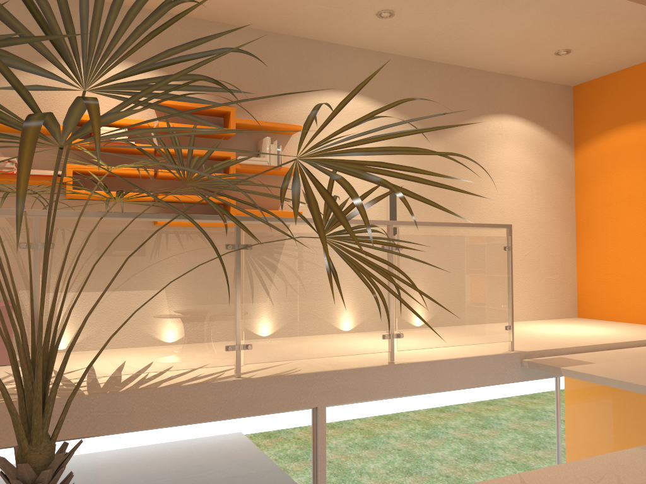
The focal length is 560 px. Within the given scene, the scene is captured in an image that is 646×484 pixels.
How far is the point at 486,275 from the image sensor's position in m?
3.85

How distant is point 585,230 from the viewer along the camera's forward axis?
6143mm

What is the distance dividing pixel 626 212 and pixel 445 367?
10.8 ft

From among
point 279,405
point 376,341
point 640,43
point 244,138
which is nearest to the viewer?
point 279,405

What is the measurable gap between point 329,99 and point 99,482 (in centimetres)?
351

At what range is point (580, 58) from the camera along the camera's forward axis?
5447mm

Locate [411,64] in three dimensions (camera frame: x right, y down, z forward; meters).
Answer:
(0.84, -1.70, 5.37)

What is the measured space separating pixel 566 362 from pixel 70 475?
3.09 meters

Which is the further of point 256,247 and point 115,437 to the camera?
point 256,247

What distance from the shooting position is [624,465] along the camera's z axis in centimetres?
270

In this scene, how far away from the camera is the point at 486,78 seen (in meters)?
5.77

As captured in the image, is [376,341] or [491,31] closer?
[376,341]

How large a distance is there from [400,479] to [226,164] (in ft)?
7.28

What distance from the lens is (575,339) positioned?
449 centimetres

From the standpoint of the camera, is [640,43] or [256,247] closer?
[256,247]

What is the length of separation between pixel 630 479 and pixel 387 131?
11.5 ft

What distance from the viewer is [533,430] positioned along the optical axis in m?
4.00

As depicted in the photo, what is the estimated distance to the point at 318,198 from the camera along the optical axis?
193 inches

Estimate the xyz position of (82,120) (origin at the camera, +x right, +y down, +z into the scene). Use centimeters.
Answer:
(-168, -85, 391)

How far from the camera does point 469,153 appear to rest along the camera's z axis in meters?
5.64

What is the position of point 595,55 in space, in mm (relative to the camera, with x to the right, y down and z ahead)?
(2602, -1788, 5348)

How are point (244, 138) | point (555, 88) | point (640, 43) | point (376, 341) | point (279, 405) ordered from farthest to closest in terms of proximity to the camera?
1. point (555, 88)
2. point (640, 43)
3. point (244, 138)
4. point (376, 341)
5. point (279, 405)

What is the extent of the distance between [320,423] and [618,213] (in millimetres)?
4203
